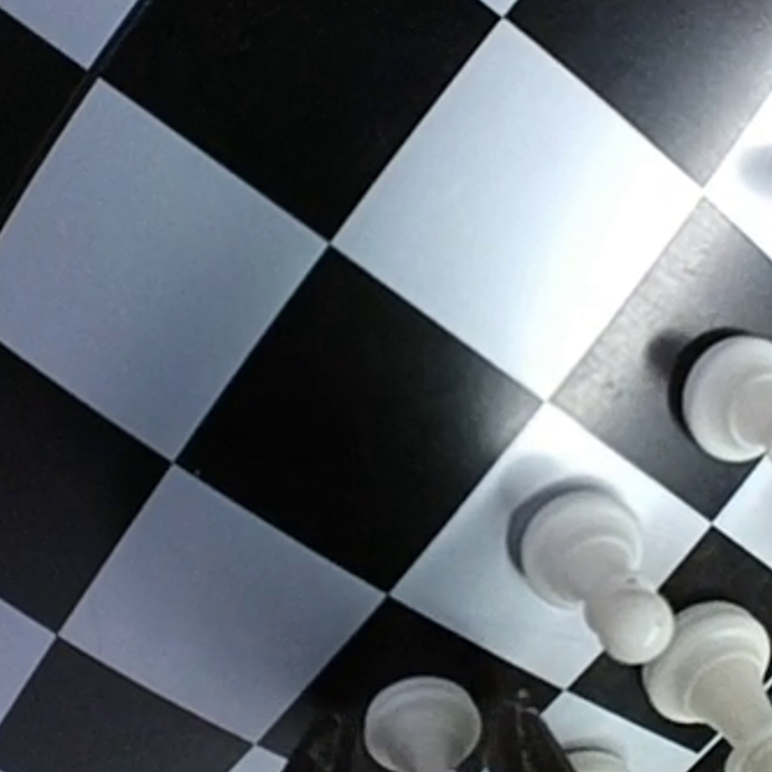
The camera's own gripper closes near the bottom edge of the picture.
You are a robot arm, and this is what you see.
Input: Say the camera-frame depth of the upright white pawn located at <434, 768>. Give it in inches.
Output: 3.5 in.
